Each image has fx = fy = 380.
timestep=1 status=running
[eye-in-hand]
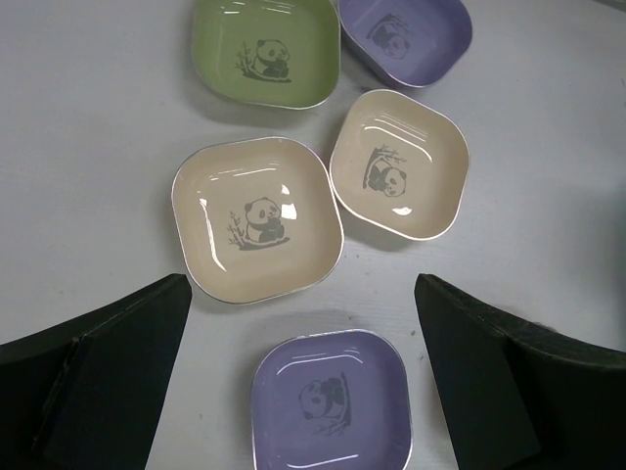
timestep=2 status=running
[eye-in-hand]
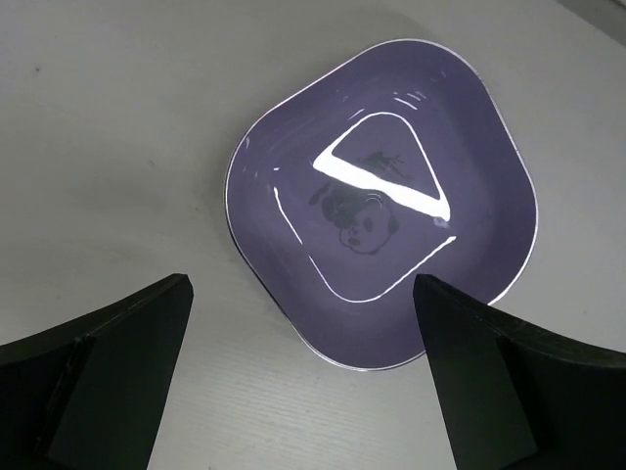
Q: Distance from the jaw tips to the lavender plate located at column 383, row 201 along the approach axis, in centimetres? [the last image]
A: The forward offset of the lavender plate located at column 383, row 201 from the gripper's fingertips along the approach axis is 7.0 cm.
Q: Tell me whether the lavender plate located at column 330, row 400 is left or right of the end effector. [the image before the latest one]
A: To center on the lavender plate located at column 330, row 400, the arm must translate right.
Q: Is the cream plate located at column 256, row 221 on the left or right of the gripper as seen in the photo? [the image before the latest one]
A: To line up with the cream plate located at column 256, row 221, the gripper must shift left.
